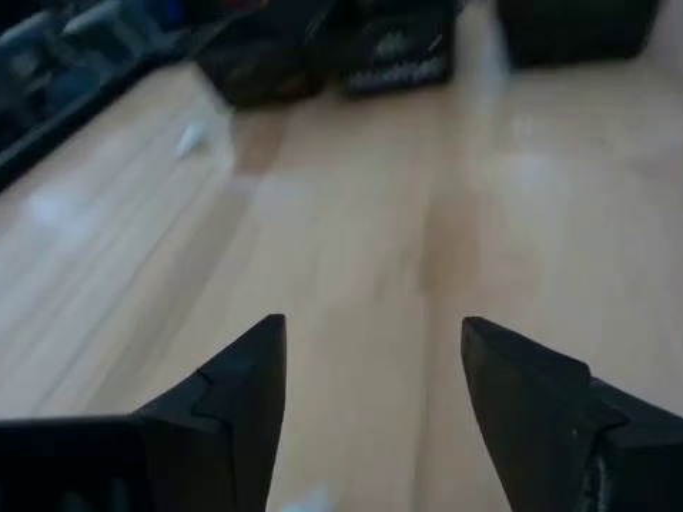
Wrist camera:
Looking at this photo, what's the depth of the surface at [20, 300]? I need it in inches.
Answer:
10.6 inches
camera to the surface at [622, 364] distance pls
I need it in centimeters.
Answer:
14.6 centimeters
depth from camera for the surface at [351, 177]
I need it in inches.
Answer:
11.0 inches
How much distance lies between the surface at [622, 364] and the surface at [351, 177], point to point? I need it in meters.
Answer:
0.178 meters
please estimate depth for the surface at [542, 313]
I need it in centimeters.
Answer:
16.9 centimeters
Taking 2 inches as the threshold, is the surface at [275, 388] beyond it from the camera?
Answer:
yes
